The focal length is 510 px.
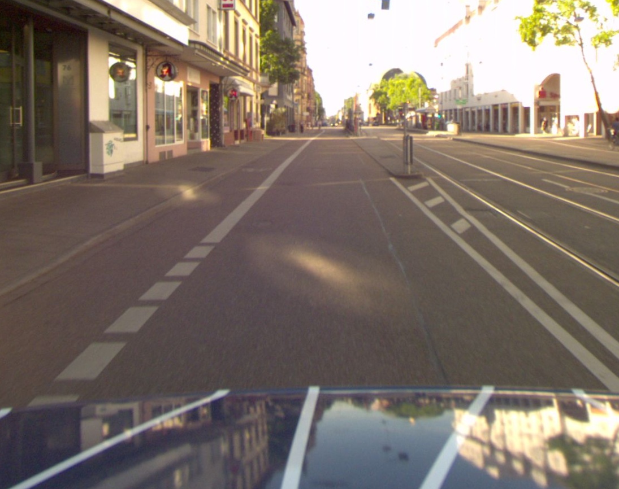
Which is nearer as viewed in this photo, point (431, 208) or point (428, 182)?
point (431, 208)

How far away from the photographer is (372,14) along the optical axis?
18.2m

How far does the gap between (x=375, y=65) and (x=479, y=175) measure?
24.2 metres

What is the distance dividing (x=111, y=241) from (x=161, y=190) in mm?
4501

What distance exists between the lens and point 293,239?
24.6 feet

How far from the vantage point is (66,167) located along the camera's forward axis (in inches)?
453

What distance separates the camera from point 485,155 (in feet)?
75.1

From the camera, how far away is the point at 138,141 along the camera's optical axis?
47.7 ft

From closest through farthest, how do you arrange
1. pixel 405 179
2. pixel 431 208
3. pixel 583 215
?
pixel 583 215 < pixel 431 208 < pixel 405 179

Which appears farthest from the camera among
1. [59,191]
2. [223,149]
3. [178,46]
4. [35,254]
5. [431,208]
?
[223,149]

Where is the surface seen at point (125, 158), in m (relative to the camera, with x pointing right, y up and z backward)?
(-4.97, 2.34, -13.84)

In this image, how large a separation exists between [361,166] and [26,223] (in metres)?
11.4

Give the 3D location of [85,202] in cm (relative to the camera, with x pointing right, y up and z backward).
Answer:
(-417, 81, -970)

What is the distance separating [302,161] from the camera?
63.3 feet

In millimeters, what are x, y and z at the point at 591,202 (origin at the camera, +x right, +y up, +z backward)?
(5629, 864, -10263)

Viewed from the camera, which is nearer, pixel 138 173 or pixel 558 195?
pixel 558 195

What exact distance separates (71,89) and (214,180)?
4.14 m

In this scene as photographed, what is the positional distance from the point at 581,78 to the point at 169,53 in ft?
120

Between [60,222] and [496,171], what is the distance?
12.8 metres

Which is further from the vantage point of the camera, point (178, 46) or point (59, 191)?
point (178, 46)

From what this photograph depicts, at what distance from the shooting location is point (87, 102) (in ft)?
37.2

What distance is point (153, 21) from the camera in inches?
446

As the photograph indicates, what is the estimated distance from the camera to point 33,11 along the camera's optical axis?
8874mm
